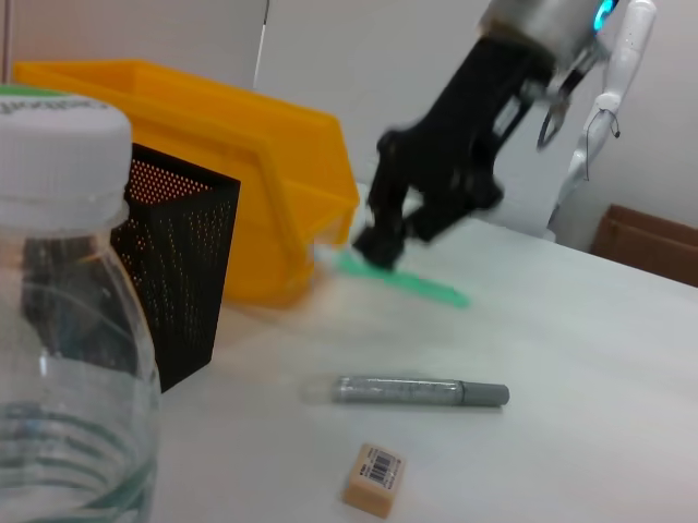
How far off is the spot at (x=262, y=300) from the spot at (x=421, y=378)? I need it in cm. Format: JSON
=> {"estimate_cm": 13.4}
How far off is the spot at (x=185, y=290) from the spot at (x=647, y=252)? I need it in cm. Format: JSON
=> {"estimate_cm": 244.6}
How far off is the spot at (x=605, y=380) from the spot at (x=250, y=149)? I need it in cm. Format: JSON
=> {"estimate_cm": 29.5}
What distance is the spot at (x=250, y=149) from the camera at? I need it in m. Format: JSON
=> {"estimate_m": 0.401}
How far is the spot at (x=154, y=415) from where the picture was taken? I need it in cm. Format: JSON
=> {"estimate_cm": 14.6}
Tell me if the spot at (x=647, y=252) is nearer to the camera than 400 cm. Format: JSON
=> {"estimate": true}
